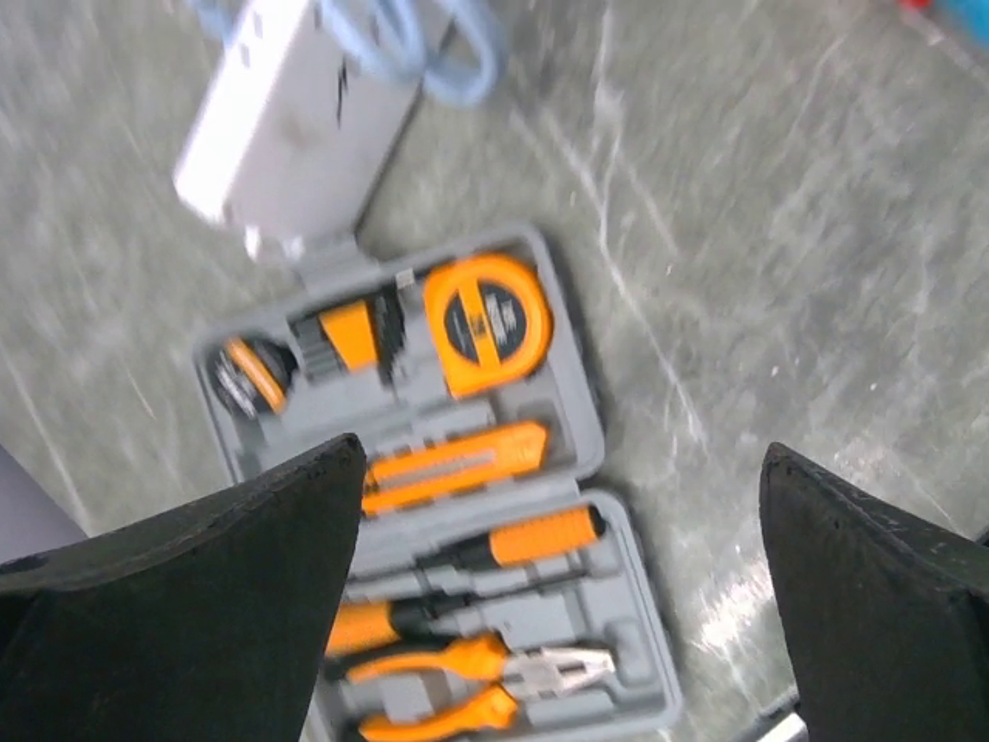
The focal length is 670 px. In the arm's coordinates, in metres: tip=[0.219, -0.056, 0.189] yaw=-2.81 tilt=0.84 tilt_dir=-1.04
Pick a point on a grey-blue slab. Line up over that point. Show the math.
Grey-blue slab: pixel (892, 286)
Going straight down, the gripper lands at: (658, 386)
Offset right in the picture ≈ 0.104 m
Offset up in the picture ≈ 0.048 m
Picture right, in the arm's axes = (cos(yaw), sin(yaw)) = (cos(-2.81), sin(-2.81)) = (-0.946, -0.326)
Picture up, in the arm's axes = (-sin(yaw), cos(yaw)) = (0.326, -0.946)
Move = offset right × picture right + offset up × picture up = 0.104 × (-0.946, -0.326) + 0.048 × (0.326, -0.946) = (-0.083, -0.079) m
Target = tip + move = (0.219, -0.056) + (-0.083, -0.079) = (0.136, -0.135) m
Length of the move = √((-0.083)² + (-0.079)²) = 0.115 m
Already lined up (within 0.02 m)? 0.115 ≥ 0.02, so no
